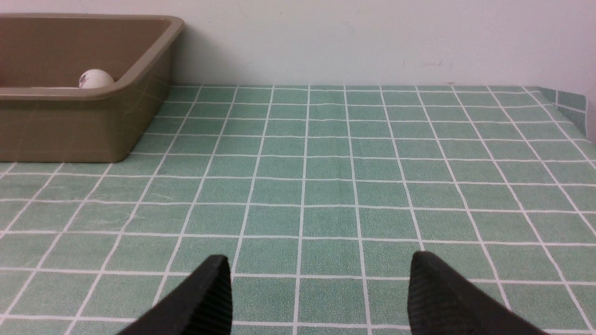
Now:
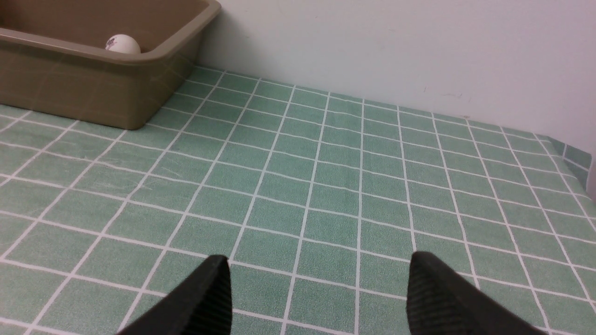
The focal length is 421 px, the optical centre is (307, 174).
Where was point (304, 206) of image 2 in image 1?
[299, 205]
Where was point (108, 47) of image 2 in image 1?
[81, 85]
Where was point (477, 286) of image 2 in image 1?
[486, 252]
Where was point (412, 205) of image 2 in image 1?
[408, 183]
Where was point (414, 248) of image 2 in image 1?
[416, 226]
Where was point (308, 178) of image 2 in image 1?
[299, 176]
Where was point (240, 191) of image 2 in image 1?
[233, 203]
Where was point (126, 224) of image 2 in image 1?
[124, 257]
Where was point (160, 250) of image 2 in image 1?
[161, 277]
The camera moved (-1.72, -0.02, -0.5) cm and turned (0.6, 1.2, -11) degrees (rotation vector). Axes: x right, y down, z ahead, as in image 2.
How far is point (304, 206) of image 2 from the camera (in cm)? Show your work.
In image 1: (299, 205)
Lens distortion: small
Corrected for the turn = (299, 205) rotated by (-0.6, -1.2, 11) degrees = (284, 206)
Disparity in x = 284 - 304 = -20 px
Pixels from centre = 284 - 307 = -23 px
Depth = (focal length · move right - pixels from centre · move ahead) / disparity = (421 · (-1.72) - (-23) · (-0.5)) / (-20) = (-724.12 - 11.5) / (-20) = -735.62 / (-20) = 36.8 cm
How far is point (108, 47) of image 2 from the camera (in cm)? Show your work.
In image 1: (81, 85)
Lens distortion: small
Corrected for the turn = (81, 85) rotated by (-0.6, -1.2, 11) degrees = (91, 46)
Disparity in x = 91 - 108 = -17 px
Pixels from centre = 91 - 307 = -216 px
Depth = (focal length · move right - pixels from centre · move ahead) / disparity = (421 · (-1.72) - (-216) · (-0.5)) / (-17) = (-724.12 - 108) / (-17) = -832.12 / (-17) = 48.9 cm
